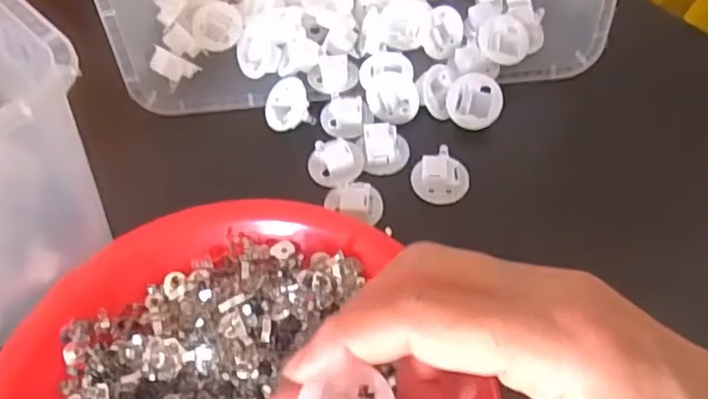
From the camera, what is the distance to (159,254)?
34.2 cm

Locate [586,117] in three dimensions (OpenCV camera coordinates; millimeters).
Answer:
(184, -65, 508)

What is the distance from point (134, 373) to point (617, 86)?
15.50 inches

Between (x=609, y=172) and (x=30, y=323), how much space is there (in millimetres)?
413

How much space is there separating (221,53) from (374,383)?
0.287m

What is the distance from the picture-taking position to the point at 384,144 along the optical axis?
15.04 inches

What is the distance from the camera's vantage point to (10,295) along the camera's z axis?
0.331m

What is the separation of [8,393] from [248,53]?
0.792 ft

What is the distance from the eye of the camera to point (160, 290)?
33.4 centimetres

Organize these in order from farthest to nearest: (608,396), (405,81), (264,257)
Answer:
(405,81) → (264,257) → (608,396)

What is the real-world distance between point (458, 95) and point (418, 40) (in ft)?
0.149

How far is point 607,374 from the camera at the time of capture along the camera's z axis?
163 mm

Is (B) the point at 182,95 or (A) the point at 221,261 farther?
(B) the point at 182,95

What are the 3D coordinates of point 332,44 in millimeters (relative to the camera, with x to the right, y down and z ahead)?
(-14, -100, 413)

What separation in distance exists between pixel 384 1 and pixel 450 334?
0.995ft

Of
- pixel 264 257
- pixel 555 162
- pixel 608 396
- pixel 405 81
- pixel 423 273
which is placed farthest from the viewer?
pixel 555 162

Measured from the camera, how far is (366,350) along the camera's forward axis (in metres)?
0.178

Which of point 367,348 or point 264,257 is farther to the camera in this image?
point 264,257

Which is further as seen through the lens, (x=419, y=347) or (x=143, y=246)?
(x=143, y=246)

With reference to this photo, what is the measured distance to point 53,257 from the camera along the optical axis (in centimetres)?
33.9

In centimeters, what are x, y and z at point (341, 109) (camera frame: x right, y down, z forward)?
(-0.8, -5.6, 40.2)

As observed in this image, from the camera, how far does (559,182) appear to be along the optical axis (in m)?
0.529

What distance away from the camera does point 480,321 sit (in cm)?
17.0
